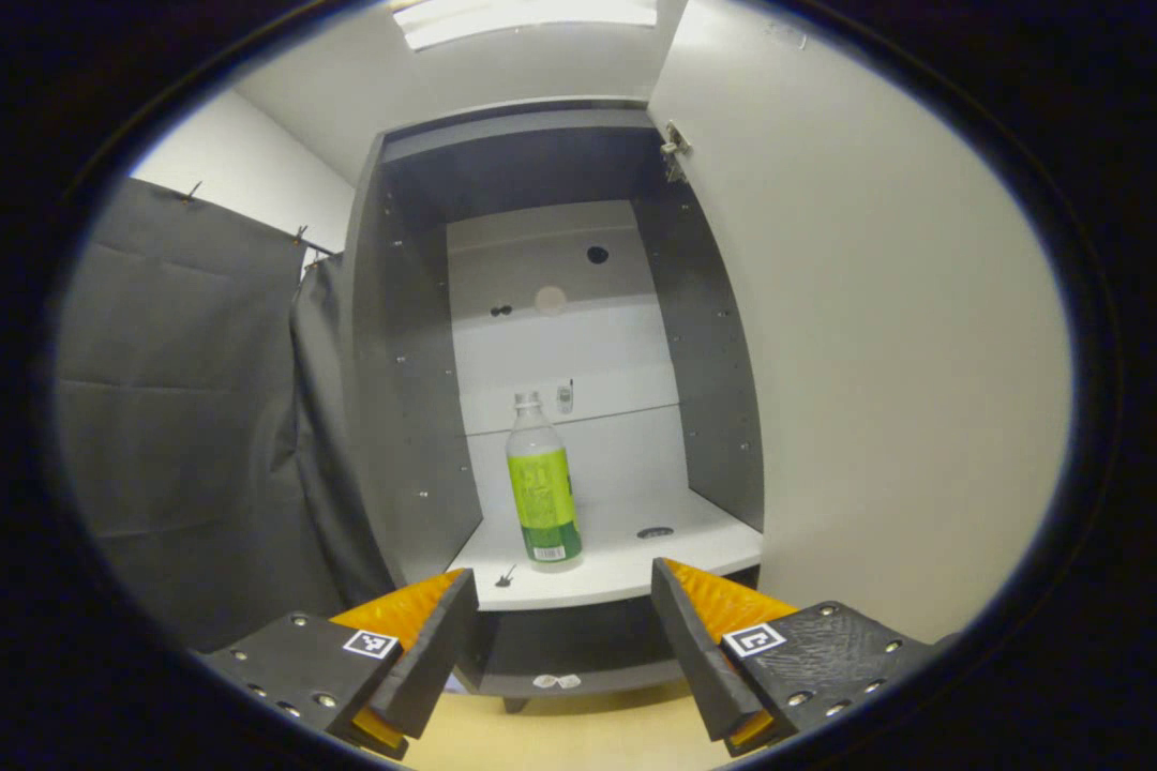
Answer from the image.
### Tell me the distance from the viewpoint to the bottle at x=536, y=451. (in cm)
33.3

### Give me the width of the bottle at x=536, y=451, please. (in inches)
2.3

